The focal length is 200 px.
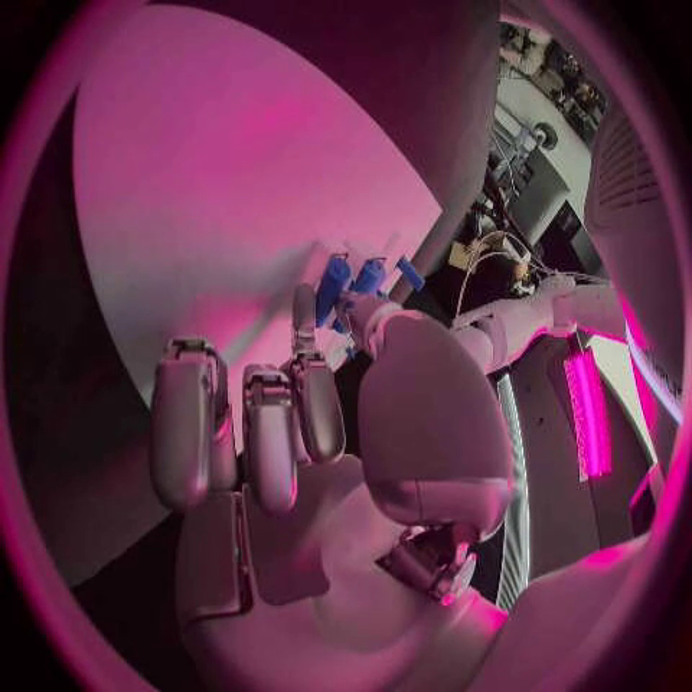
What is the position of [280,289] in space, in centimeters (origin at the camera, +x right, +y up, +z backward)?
(-3.9, 2.8, -11.8)

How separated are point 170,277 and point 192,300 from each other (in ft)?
0.052

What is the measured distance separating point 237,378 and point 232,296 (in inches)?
2.84

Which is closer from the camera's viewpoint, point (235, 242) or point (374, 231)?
point (235, 242)

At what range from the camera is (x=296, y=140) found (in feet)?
0.198

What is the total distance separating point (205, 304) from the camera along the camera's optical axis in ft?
0.258

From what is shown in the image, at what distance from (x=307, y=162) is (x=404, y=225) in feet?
0.527

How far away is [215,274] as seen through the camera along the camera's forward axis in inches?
2.90

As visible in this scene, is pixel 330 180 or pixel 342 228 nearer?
pixel 330 180

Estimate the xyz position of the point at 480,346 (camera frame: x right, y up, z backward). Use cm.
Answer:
(25.5, -0.3, -30.5)

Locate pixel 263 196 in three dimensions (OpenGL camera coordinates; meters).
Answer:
(-0.033, 0.049, -0.068)

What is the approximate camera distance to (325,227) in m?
0.111

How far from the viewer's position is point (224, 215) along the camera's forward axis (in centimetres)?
6.0

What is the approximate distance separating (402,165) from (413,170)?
0.076ft

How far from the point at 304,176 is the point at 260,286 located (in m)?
0.053

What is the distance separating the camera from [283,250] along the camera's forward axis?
0.098m

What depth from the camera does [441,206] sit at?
0.882ft

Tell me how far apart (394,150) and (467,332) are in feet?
1.022

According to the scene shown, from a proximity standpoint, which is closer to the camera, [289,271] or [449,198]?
[289,271]

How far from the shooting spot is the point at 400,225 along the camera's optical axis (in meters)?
0.192

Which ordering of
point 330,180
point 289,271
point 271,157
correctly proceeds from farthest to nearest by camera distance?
point 289,271 → point 330,180 → point 271,157

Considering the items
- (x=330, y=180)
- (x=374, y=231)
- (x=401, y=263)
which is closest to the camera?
(x=330, y=180)

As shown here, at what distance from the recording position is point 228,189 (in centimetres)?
5.5
